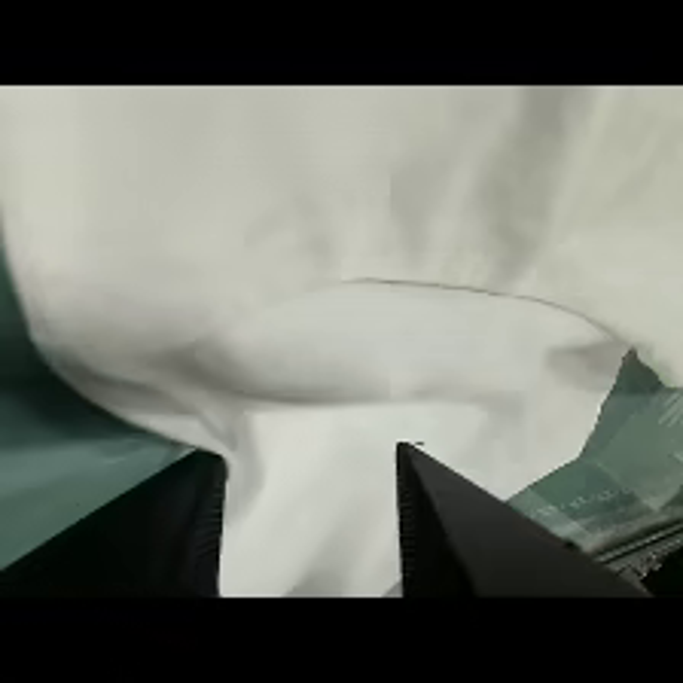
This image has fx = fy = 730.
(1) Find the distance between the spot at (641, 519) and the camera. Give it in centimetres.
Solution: Roughly 46.1 cm
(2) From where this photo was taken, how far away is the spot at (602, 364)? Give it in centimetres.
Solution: Roughly 27.3 cm
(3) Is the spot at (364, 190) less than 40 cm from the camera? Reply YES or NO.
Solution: YES
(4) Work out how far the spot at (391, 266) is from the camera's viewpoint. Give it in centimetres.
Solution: Roughly 17.1 cm
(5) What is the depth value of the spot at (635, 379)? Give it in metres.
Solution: Roughly 0.302 m
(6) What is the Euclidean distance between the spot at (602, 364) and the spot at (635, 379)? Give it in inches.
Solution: Roughly 1.6 in
